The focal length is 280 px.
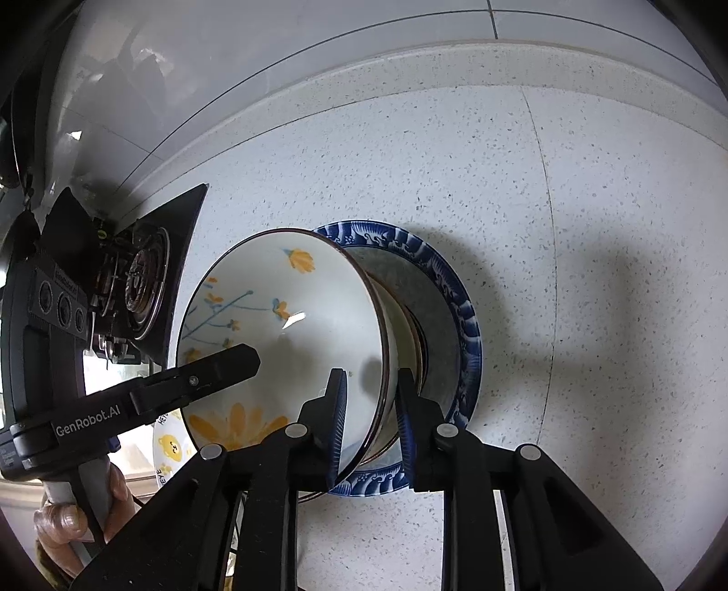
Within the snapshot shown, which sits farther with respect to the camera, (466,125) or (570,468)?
(466,125)

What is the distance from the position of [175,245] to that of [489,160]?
0.432 m

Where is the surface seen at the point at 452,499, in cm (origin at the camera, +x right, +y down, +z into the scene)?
(2.1, 4.6, 5.2)

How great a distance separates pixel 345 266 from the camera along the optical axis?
0.406 ft

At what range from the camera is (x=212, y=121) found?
31.7 centimetres

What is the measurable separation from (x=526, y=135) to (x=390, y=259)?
168mm

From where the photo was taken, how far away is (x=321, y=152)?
0.871ft

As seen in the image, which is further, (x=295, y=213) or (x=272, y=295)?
(x=295, y=213)

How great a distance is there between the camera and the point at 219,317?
0.139 m

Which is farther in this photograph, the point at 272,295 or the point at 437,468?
the point at 272,295

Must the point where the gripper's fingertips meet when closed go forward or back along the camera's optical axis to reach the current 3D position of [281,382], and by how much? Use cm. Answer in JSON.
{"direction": "forward", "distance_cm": 2.7}

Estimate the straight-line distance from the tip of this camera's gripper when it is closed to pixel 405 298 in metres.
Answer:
0.078

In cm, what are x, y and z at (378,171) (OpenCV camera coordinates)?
(1.2, -12.0, 22.9)

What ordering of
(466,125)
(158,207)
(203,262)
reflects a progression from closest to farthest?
(466,125) < (203,262) < (158,207)

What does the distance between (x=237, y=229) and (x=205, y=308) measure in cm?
20.0

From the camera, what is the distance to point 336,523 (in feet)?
0.589

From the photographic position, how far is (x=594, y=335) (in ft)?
0.446

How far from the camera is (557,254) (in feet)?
0.513

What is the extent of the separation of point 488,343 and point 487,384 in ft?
0.086

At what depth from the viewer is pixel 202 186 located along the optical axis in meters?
0.366

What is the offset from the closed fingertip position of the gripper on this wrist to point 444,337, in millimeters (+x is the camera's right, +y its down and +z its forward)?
(50, -16, 47)

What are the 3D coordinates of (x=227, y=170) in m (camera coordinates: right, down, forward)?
(-0.206, -0.204, 0.347)

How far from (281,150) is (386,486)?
354 millimetres

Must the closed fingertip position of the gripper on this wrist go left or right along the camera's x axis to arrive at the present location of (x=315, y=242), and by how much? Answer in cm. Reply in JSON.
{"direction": "left", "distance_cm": 2.4}

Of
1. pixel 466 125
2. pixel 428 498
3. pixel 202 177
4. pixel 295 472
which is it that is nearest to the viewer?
pixel 295 472

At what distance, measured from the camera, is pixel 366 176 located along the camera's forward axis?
0.233 metres

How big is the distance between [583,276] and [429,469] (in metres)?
0.166
